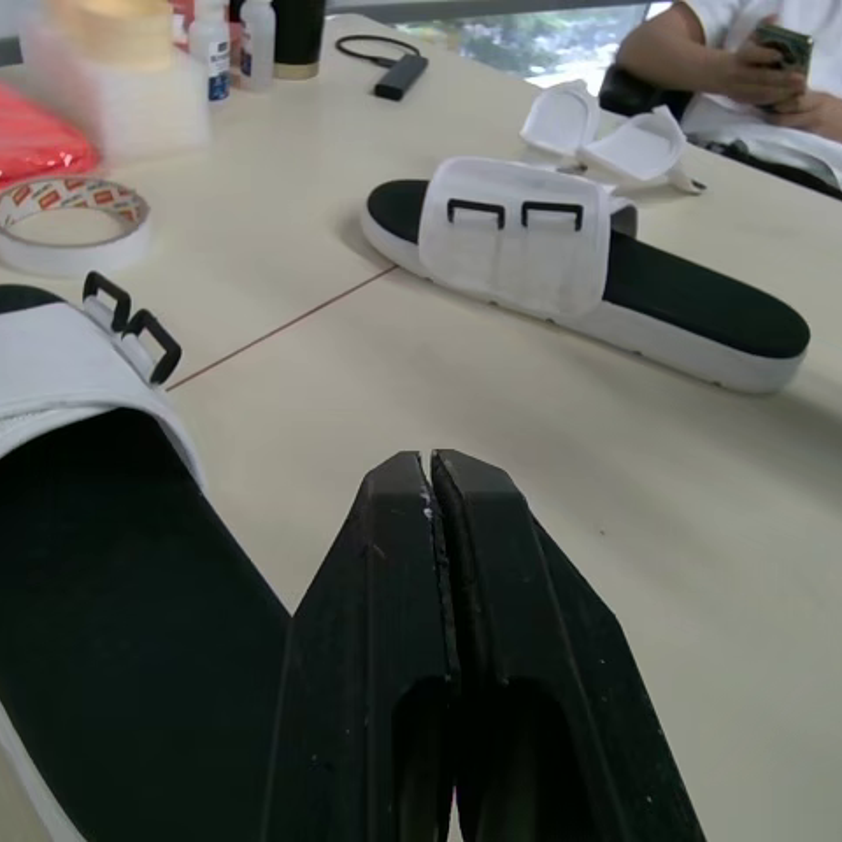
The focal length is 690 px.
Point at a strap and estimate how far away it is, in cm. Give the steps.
Position in the image: (513, 235)
Edge pixels: (421, 218), (608, 256)
Apparent size = √((608 − 421)² + (256 − 218)²) = 191 px
True size ≈ 10.1 cm
Depth = focal length × true size ÷ apparent size = 690 × 10.1 ÷ 191 = 36.5 cm
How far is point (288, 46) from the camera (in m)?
0.607
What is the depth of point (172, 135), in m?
0.477
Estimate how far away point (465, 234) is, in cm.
37.3
